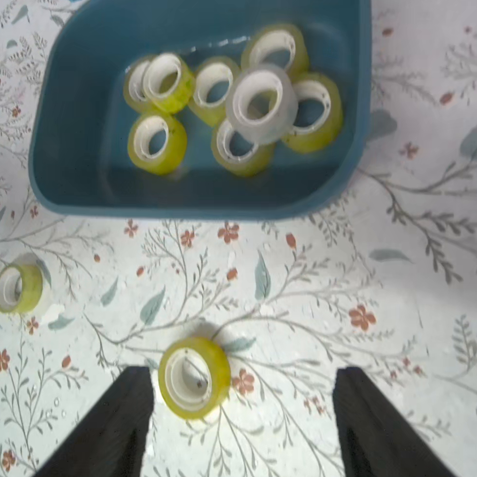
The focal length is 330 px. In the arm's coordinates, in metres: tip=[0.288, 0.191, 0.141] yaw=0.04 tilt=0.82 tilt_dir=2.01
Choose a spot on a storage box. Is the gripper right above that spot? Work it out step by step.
Storage box: pixel (61, 157)
Going straight down, the gripper lands at: (320, 341)
Gap right in the picture ≈ -0.195 m
Gap up in the picture ≈ 0.129 m
Picture right, in the arm's axes = (cos(yaw), sin(yaw)) = (cos(0.04), sin(0.04)) = (0.999, 0.040)
Picture up, in the arm's axes = (-sin(yaw), cos(yaw)) = (-0.040, 0.999)
Move = gap right · picture right + gap up · picture up = -0.195 · (0.999, 0.040) + 0.129 · (-0.040, 0.999) = (-0.200, 0.121) m
New position = tip + move = (0.288, 0.191) + (-0.200, 0.121) = (0.088, 0.312) m
Distance to move = √((-0.200)² + 0.121²) = 0.234 m
Lined up (within 0.02 m)? 0.234 ≥ 0.02, so no
